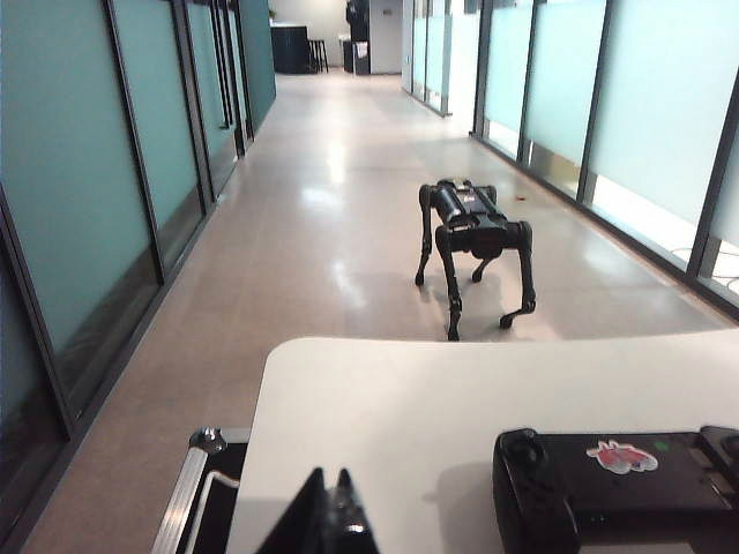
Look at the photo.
The left/right gap between the gripper fingers and the reddish sticker at (619, 458) measures 194 millimetres right.
Ignoring sideways offset, the reddish sticker at (619, 458) is ahead of the fingertips along the tool axis by 229 millimetres.
